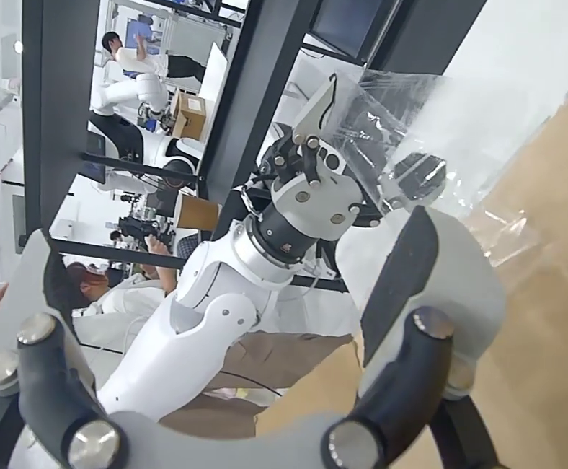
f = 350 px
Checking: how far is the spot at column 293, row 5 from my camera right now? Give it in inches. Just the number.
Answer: 16.8
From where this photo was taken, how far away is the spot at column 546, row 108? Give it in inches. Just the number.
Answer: 11.5
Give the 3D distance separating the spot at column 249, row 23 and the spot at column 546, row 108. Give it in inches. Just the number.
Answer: 21.6
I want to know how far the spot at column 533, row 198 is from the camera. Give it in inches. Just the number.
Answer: 5.5
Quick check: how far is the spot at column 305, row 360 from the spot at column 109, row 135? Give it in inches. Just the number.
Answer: 42.6
